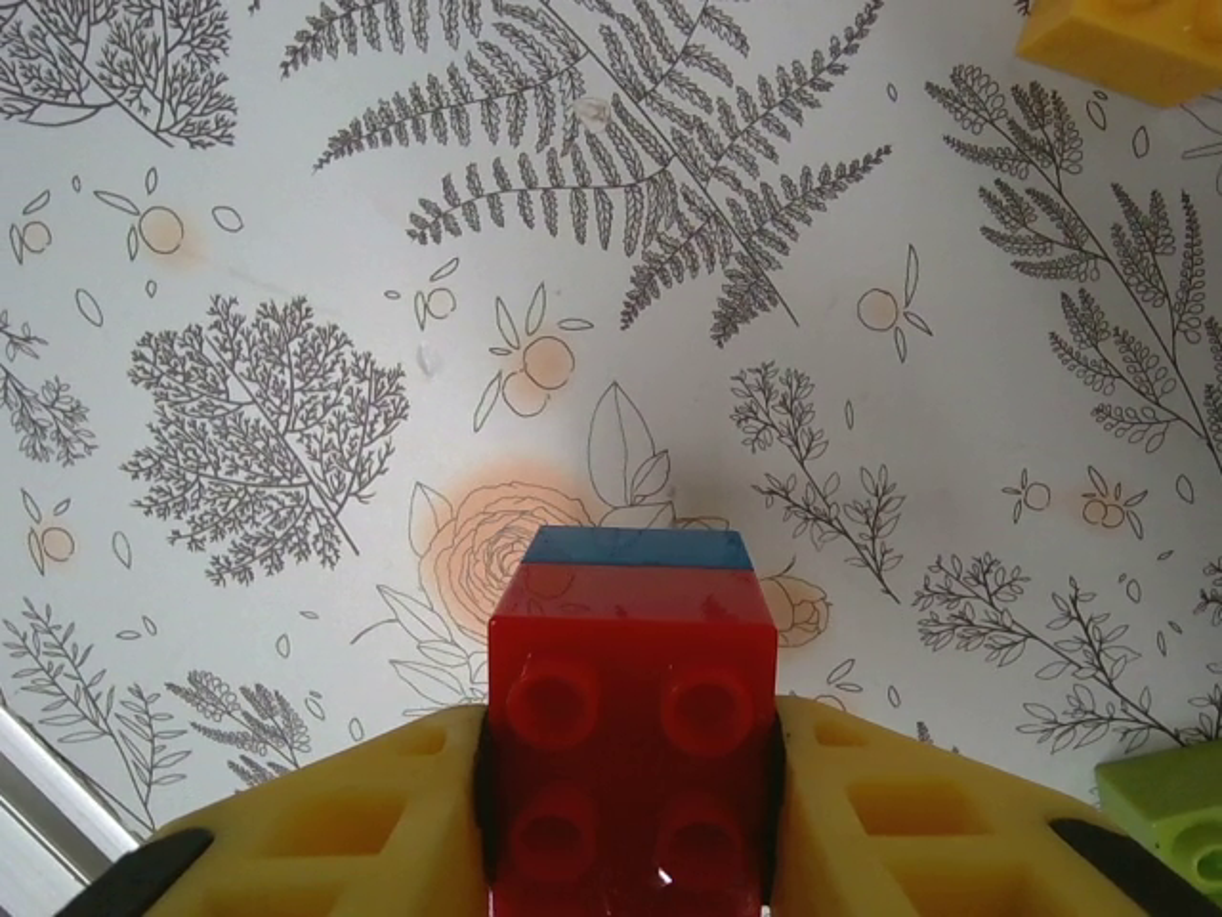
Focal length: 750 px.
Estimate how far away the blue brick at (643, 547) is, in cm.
11.3
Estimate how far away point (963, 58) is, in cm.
14.0
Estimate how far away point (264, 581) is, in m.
0.16
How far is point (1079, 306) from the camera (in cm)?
14.8
